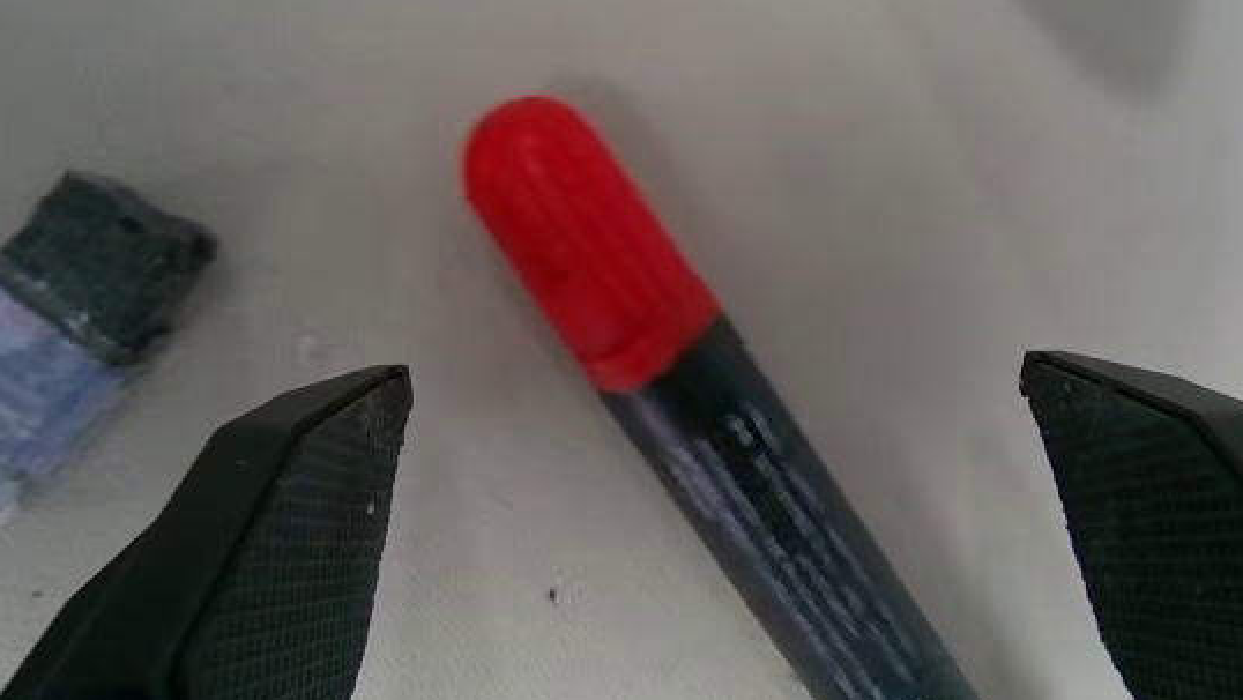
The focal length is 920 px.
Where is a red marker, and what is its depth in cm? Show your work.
Location: (592, 248)
Edges: (700, 537), (816, 457)
Apparent size = √((816 - 700)² + (537 - 457)²) = 141 px
Real size ≈ 1.7 cm
Distance = focal length · real size / apparent size = 920 · 1.7 / 141 = 11.1 cm
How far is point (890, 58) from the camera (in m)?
0.133
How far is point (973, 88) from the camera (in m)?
0.136
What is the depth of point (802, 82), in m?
0.129
